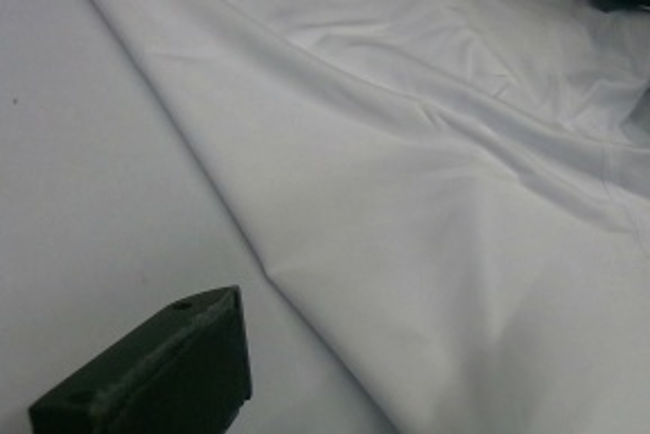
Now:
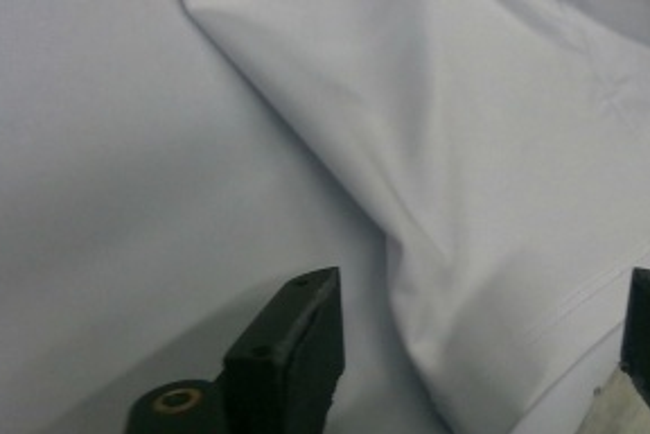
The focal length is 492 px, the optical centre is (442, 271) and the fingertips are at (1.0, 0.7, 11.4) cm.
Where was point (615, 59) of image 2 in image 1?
out of view
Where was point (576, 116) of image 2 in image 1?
[631, 305]
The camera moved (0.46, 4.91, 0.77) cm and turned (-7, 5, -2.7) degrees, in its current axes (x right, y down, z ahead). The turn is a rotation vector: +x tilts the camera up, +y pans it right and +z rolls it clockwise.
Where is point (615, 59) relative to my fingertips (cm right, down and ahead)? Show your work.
Match in image 1: out of view, so can't triangulate
Depth ≈ 19.6 cm
Right of the camera = (x − centre x) × depth / focal length = (615 − 442) × 19.6 / 492 = 6.9 cm
Down from the camera = (y − centre y) × depth / focal length = (59 − 271) × 19.6 / 492 = -8.4 cm
From the fingertips = (right, down, depth) − fingertips = (6.9, -8.4, 19.6) − (1.0, 0.7, 11.4) = (5.9, -9.1, 8.2) cm
Between the fingers? no
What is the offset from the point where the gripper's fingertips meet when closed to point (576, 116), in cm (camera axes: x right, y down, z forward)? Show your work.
Match in image 1: (631, 305)
Lens distortion: small
With the camera's turn undone = (631, 305) rotated by (7, -5, 2.7) degrees = (583, 252)
Parallax in y = 252 − 116 = 136 px
Pixels from centre = 252 − 271 = -19 px
Depth = (focal length × move down − pixels from centre × move ahead) / parallax = (492 × 4.91 − (-19) × 0.77) / 136 = (2415.72 − (-14.63)) / 136 = 2430.35 / 136 = 17.9 cm
Right of the camera = (x − centre x) × depth / focal length = (576 − 442) × 17.9 / 492 = 4.9 cm
Down from the camera = (y − centre y) × depth / focal length = (116 − 271) × 17.9 / 492 = -5.6 cm
From the fingertips = (right, down, depth) − fingertips = (4.9, -5.6, 17.9) − (1.0, 0.7, 11.4) = (3.9, -6.3, 6.5) cm
Between the fingers? no
